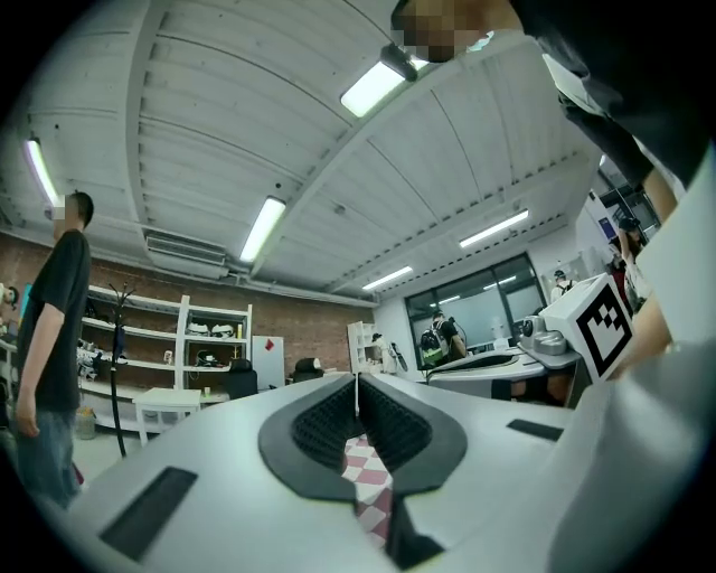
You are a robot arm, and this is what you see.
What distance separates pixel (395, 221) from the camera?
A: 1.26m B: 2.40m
B: 2.40m
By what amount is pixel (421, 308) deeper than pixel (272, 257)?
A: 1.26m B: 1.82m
B: 1.82m
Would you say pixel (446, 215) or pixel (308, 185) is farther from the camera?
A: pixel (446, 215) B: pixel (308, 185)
A: pixel (446, 215)
